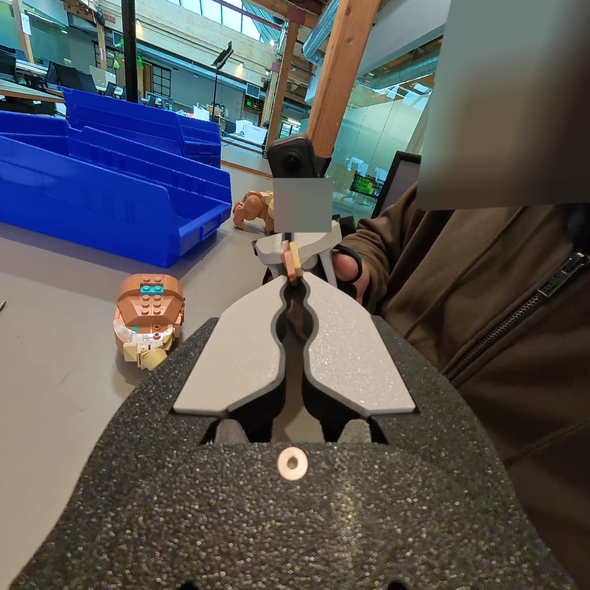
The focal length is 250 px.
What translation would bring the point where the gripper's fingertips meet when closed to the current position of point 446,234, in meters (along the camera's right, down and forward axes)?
(0.177, -0.061, 0.145)

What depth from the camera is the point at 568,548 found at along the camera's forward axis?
0.461 ft

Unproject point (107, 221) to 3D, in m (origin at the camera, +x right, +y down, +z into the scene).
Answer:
(-0.212, -0.084, 0.280)

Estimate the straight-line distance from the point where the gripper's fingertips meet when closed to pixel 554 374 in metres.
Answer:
0.19

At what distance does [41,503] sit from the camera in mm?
119

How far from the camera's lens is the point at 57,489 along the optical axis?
0.408 feet

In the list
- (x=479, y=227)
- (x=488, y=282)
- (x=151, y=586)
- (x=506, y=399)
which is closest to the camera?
(x=151, y=586)

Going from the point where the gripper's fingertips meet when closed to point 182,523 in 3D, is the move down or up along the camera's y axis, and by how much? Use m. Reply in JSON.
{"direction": "down", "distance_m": 0.048}

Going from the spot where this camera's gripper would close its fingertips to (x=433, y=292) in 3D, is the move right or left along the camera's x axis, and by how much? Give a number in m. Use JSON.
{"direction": "right", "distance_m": 0.156}

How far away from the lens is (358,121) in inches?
162.75

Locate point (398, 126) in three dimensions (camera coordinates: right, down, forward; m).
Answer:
(1.451, -2.361, 3.473)

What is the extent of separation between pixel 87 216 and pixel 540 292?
0.44m

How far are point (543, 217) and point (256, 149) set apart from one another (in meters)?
5.30

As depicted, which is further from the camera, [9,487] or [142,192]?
[142,192]

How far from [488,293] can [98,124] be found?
82.8cm

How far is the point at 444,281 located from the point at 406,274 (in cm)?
9.3

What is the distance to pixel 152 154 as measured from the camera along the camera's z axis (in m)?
0.42

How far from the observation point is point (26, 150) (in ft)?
0.79

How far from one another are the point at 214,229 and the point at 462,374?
370 millimetres

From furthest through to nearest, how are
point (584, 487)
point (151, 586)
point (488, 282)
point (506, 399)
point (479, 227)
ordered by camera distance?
point (479, 227) > point (488, 282) > point (506, 399) > point (584, 487) > point (151, 586)

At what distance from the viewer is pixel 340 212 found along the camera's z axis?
13.531 feet

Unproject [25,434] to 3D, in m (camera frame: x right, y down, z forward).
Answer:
(-0.152, 0.078, 0.139)

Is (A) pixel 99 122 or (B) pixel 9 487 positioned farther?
(A) pixel 99 122

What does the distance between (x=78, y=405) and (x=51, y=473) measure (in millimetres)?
39

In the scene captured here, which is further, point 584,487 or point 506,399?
point 506,399

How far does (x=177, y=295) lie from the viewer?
0.687ft

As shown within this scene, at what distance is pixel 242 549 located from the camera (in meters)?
0.04
